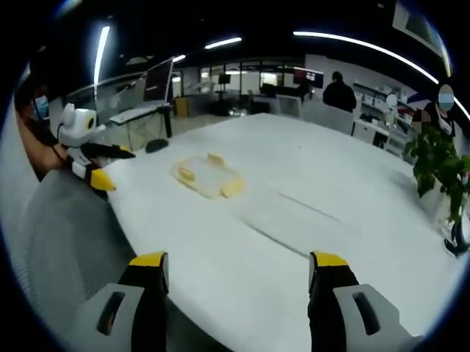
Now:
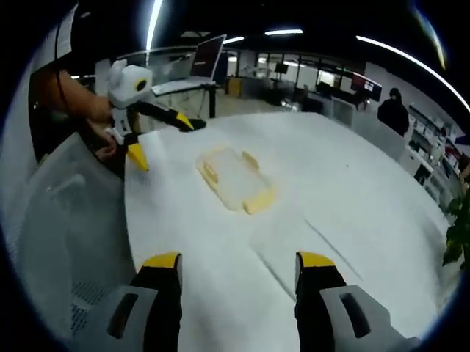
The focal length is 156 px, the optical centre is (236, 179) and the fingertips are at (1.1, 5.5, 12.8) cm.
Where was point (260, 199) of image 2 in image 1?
[233, 186]
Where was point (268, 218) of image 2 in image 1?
[244, 197]
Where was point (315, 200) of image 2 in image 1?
[280, 177]
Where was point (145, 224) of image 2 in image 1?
[139, 227]
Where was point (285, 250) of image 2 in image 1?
[267, 215]
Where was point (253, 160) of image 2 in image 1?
[219, 158]
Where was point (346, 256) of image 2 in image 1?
[326, 212]
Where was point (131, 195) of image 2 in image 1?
[119, 209]
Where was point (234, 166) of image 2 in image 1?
[203, 167]
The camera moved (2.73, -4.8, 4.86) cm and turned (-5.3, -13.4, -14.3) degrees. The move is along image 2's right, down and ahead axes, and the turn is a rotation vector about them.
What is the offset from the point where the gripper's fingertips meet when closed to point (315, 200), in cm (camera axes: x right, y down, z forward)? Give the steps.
Same point in image 1: (280, 177)
Lens distortion: too large to triangulate
Estimated depth ~ 29.1 cm
Right of the camera ~ 16.2 cm
Down from the camera ~ 4.3 cm
From the fingertips = (right, down, depth) - fingertips = (16.2, 4.3, 29.1) - (1.1, 5.5, 12.8) = (15.1, -1.2, 16.3) cm
Between the fingers? no
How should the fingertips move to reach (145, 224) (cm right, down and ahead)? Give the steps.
Same point in image 1: (139, 227)
Lens distortion: too large to triangulate
Estimated depth ~ 21.9 cm
Right of the camera ~ -15.3 cm
Down from the camera ~ 7.4 cm
From the fingertips = (right, down, depth) - fingertips = (-15.3, 7.4, 21.9) - (1.1, 5.5, 12.8) = (-16.4, 1.9, 9.1) cm
Between the fingers? no
